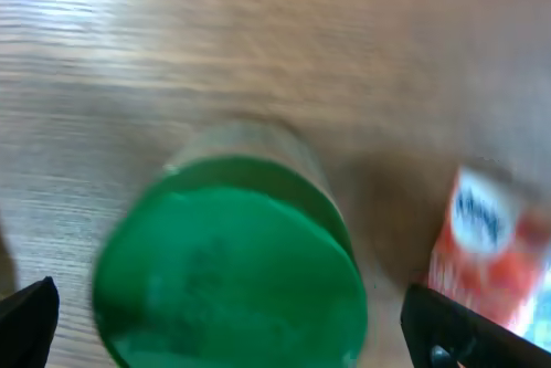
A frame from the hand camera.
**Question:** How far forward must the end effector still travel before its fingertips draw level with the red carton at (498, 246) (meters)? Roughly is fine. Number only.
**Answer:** 0.02

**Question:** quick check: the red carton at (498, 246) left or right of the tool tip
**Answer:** right

